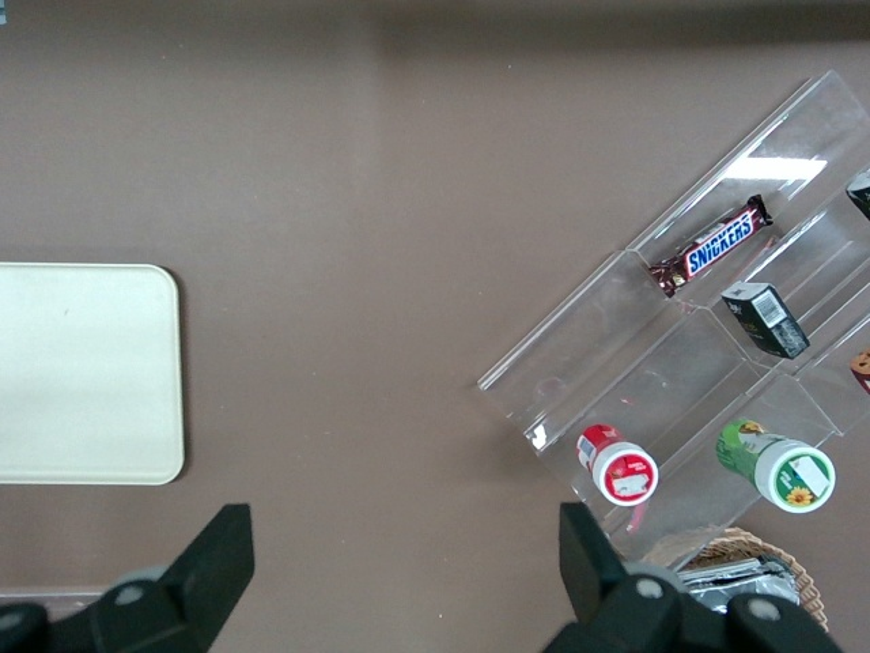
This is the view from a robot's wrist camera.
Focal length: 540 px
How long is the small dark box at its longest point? 79 millimeters
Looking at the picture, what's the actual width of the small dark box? 40 millimeters
